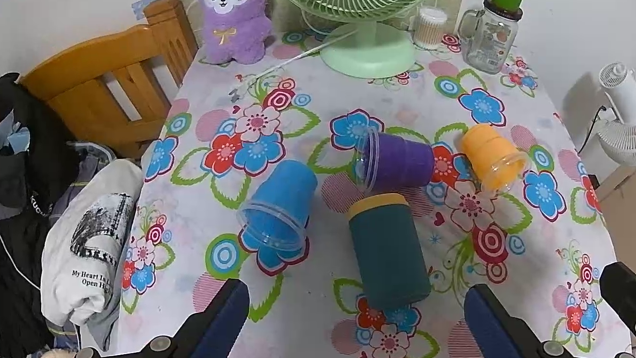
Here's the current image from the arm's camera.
If you pan a magnifier upward starting at the photo's bottom edge, which of the purple cup located at (397, 158) or the cotton-swab jar does it pass over first?
A: the purple cup B: the cotton-swab jar
Answer:
A
Which way do you tap the orange cup located at (492, 158), right or left in this view, to close the gap between it and the purple plush rabbit?
A: left B: right
Answer:
A
If the image were flipped top to bottom before planning, on which side, left or right, would the orange cup located at (492, 158) appear?
A: right B: left
Answer:
A
If a portrait-mode effect kept the foreground crisp and blurred the background, which of the purple cup located at (397, 158) or the cotton-swab jar would end up sharper?
A: the cotton-swab jar B: the purple cup
Answer:
B
Measuring each object's horizontal distance from the right edge of the image, which is farther, the purple cup located at (397, 158) or the purple plush rabbit?
A: the purple plush rabbit B: the purple cup
Answer:
A
If you numbered the blue cup located at (282, 204) and the cotton-swab jar from left to right, which would get number 1: the cotton-swab jar or the blue cup located at (282, 204)?
A: the blue cup B: the cotton-swab jar
Answer:
A
